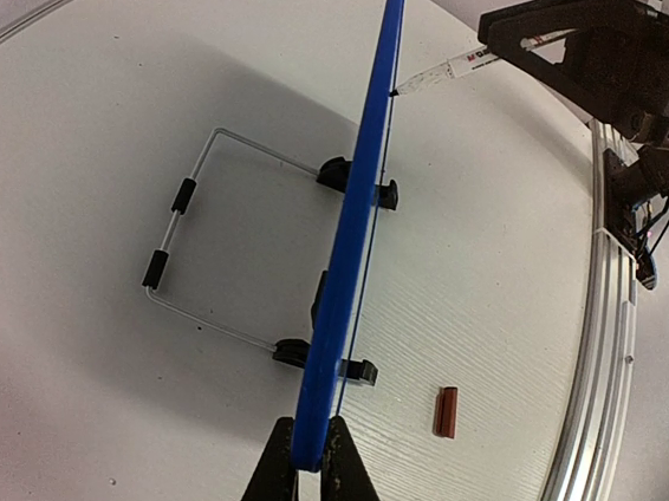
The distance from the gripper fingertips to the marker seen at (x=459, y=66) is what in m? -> Approx. 0.171 metres.
